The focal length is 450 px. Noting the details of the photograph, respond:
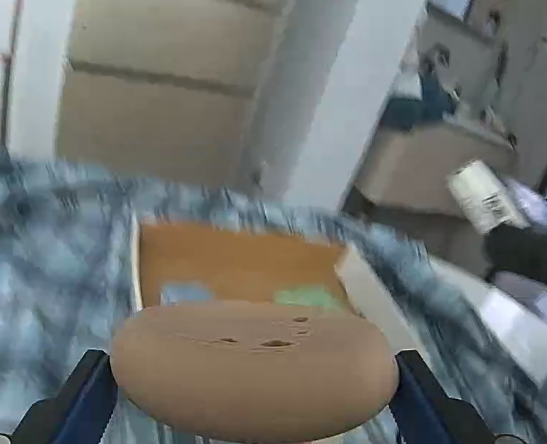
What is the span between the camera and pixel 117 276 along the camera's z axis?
1.239 feet

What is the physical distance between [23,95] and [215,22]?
0.85m

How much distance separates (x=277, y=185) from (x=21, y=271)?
4.264 feet

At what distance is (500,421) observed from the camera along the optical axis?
1.142 ft

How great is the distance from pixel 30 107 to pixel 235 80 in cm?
85.0

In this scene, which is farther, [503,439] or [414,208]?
[414,208]

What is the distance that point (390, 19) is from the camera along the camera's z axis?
1286mm

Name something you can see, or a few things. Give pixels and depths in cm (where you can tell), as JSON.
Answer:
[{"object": "open cardboard box", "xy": [238, 256], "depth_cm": 45.4}, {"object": "blue tissue pack", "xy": [183, 293]}, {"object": "green cloth", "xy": [311, 295]}]

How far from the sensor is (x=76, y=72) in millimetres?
993

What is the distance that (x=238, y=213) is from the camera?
1.686ft

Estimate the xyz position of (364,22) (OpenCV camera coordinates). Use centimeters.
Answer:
(28.5, -62.0, 126.4)

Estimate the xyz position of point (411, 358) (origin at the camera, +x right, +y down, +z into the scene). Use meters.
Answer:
(0.037, 0.035, 0.109)

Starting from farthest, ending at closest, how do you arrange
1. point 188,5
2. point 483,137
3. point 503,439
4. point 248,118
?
point 483,137
point 248,118
point 188,5
point 503,439

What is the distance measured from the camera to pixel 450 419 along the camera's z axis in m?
0.08

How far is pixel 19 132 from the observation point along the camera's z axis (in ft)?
4.85

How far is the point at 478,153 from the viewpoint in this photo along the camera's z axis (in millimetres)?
1703

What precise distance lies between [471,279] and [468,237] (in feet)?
5.81

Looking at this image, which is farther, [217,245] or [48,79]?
[48,79]
